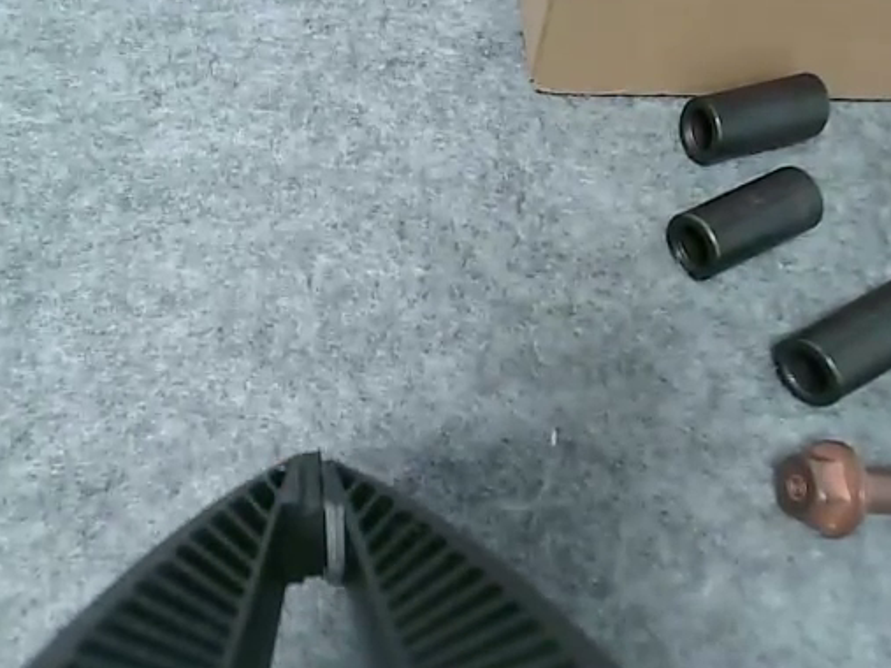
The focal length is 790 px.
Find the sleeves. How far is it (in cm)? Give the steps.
Pixel: (742, 218)
Edge pixels: (731, 190), (760, 254)
Apparent size = √((760 - 731)² + (254 - 190)²) = 70 px
True size ≈ 1.7 cm
Depth = focal length × true size / apparent size = 790 × 1.7 / 70 = 19.2 cm
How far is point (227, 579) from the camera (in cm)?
9.7
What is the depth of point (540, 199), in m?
0.215
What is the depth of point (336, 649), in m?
0.163
